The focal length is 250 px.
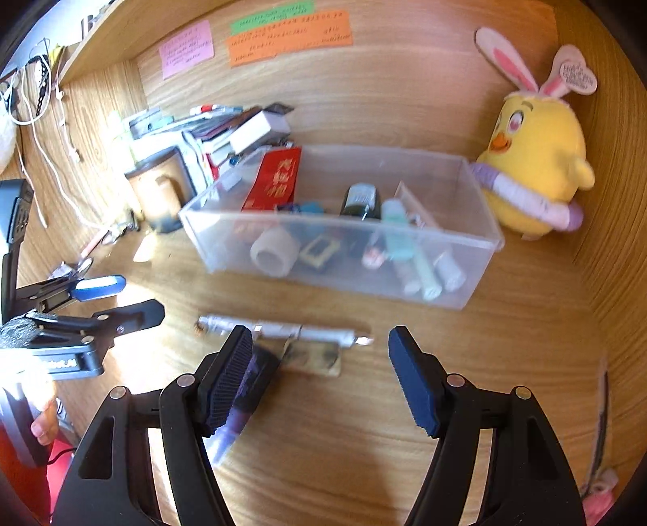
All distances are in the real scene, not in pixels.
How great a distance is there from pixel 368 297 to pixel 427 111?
286 mm

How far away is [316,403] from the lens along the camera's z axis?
14.7 centimetres

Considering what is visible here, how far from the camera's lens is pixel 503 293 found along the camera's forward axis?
0.603ft

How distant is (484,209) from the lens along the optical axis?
6.19 inches

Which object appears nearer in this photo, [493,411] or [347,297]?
[493,411]

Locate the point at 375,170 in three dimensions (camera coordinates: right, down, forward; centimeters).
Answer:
(6.7, -11.6, 27.6)

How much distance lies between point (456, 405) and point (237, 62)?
0.492 metres

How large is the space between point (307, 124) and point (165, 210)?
256 millimetres

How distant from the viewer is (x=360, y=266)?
185 mm

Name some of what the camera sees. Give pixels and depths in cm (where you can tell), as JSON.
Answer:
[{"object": "silver pen", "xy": [279, 330], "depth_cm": 18.1}, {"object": "wooden bench", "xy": [506, 364], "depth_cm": 13.9}, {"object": "clear box", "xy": [336, 279]}, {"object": "purple bottle", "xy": [247, 397], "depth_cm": 13.6}]

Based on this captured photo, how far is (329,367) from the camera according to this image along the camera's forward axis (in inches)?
6.10

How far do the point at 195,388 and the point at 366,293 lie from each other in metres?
0.162

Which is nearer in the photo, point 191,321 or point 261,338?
point 261,338

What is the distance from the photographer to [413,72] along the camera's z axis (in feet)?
0.817

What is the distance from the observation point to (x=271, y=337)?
0.183m

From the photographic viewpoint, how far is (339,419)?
13.7 centimetres

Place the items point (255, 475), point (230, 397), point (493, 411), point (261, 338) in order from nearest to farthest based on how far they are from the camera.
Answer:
1. point (493, 411)
2. point (230, 397)
3. point (255, 475)
4. point (261, 338)

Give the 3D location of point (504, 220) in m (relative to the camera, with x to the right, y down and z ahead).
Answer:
(0.208, -0.054, 0.220)
